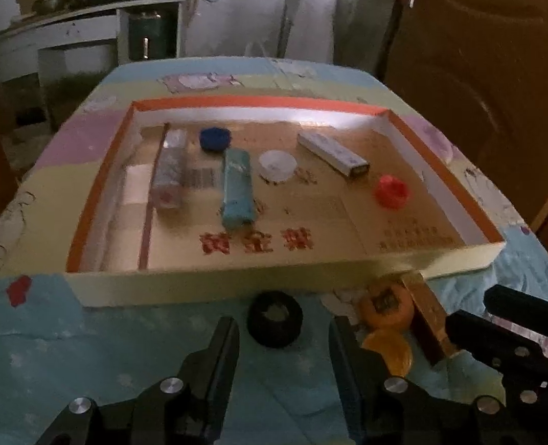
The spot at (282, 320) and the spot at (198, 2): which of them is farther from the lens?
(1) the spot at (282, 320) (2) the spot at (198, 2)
(2) the spot at (198, 2)
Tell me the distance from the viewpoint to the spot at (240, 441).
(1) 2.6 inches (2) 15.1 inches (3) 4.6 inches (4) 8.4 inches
(3) 4.6 inches
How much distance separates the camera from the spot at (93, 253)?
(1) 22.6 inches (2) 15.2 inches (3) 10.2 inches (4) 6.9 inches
(4) 6.9 inches
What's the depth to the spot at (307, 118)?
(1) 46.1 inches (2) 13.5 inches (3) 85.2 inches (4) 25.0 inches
(2) 13.5 inches
